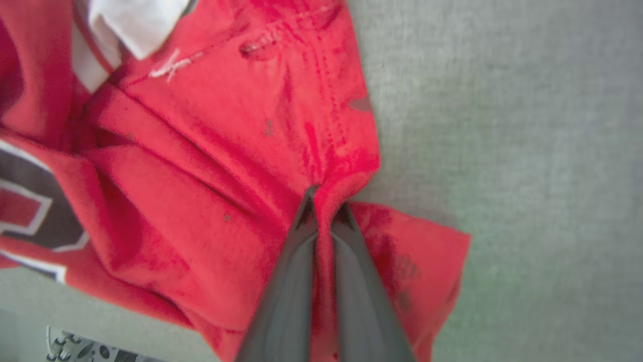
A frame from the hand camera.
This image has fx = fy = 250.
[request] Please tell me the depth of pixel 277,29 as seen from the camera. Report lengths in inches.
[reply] 3.8
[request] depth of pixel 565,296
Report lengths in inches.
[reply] 3.5
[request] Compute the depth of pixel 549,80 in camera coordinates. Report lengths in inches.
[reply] 3.2
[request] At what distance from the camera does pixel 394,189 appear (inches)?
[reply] 3.8
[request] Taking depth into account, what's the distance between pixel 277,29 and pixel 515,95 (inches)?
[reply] 3.6
